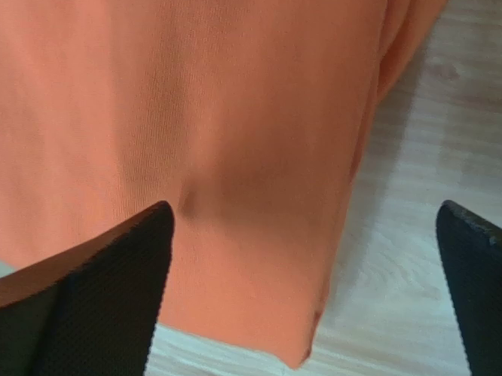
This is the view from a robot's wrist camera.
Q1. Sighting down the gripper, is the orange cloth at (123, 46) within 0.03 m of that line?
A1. Nope

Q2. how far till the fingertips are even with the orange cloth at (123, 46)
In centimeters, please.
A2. 4.2 cm

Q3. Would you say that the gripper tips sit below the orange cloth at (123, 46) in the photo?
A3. Yep

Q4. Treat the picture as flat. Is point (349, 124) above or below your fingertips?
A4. Above

